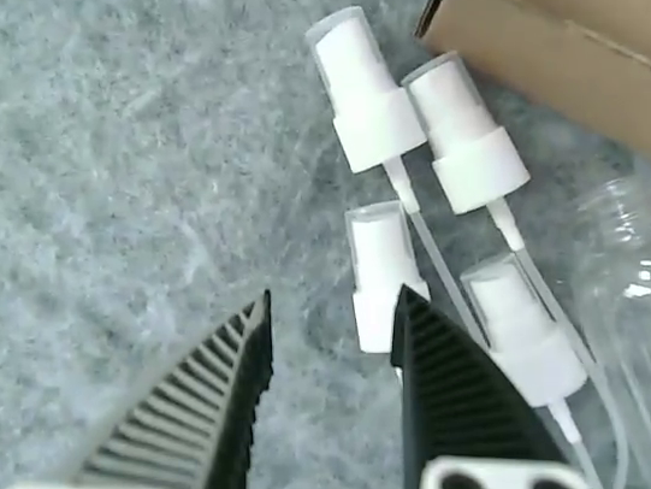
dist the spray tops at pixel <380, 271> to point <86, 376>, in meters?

0.097 meters.

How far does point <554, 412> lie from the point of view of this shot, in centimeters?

15.4 centimeters.

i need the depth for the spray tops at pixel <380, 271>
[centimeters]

15.0 centimeters.

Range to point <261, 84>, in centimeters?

16.0 centimeters.

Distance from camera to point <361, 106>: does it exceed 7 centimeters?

Yes.

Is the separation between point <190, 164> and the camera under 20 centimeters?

Yes.

